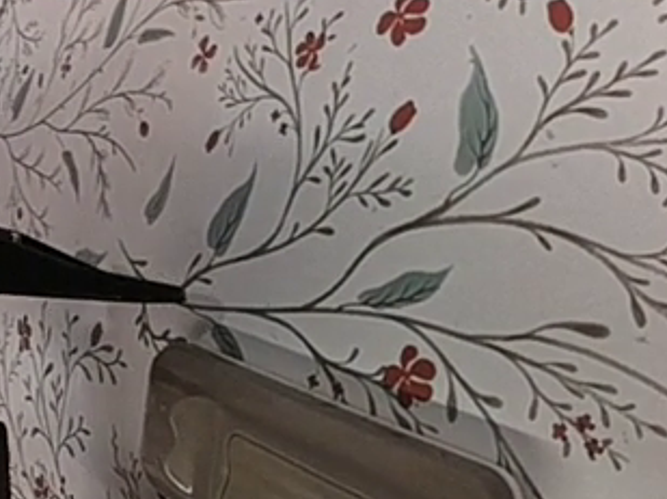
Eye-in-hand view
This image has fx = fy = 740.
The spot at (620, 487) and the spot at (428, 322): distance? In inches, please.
My estimate is 2.4 inches.

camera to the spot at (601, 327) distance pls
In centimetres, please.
It's roughly 14.4 centimetres from the lens.

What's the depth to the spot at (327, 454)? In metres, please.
Estimated at 0.166 metres.

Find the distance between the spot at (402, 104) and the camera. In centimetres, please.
That's 19.0 centimetres.

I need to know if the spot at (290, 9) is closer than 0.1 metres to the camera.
No.

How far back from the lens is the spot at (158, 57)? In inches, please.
It's 11.2 inches away.

